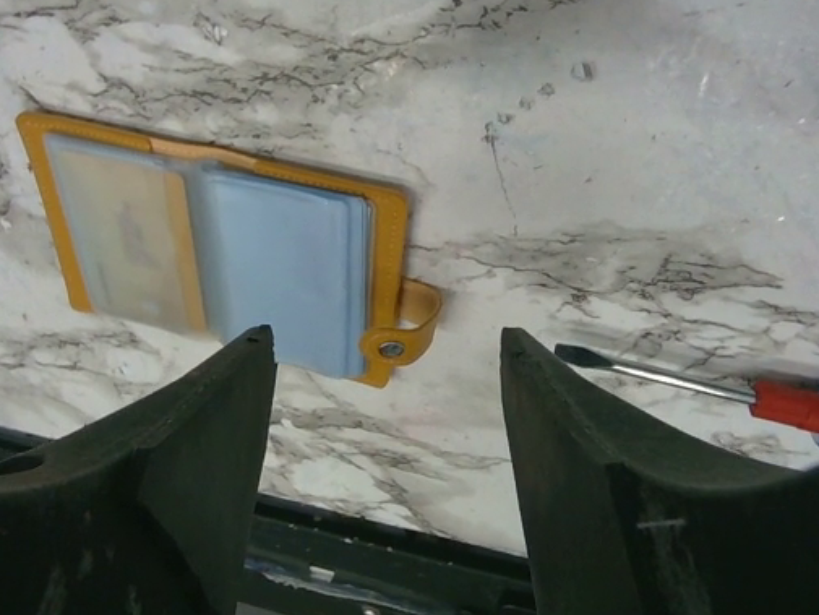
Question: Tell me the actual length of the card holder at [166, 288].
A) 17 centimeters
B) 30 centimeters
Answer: A) 17 centimeters

